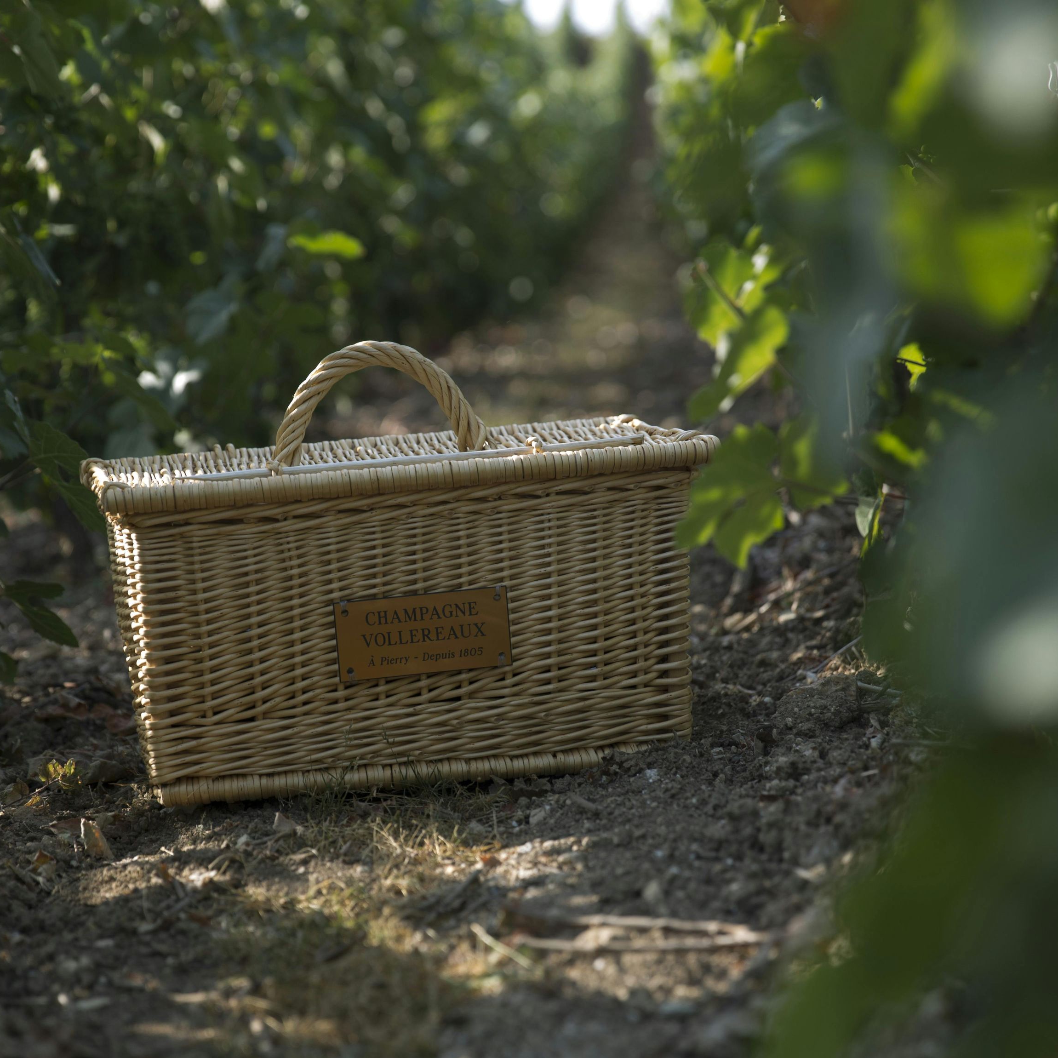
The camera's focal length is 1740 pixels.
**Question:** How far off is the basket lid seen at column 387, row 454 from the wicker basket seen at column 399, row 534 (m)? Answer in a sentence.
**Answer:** The actual distance between the wicker basket seen at column 399, row 534 and the basket lid seen at column 387, row 454 is close to 0.10 m.

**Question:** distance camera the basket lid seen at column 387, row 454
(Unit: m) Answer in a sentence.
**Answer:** The distance between the lens and the basket lid seen at column 387, row 454 is 1.31 m.

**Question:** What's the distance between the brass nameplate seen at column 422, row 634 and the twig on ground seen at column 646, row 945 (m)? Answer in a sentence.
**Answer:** The distance from the brass nameplate seen at column 422, row 634 to the twig on ground seen at column 646, row 945 is 0.34 m.

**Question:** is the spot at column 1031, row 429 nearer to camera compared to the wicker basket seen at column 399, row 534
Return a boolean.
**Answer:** True

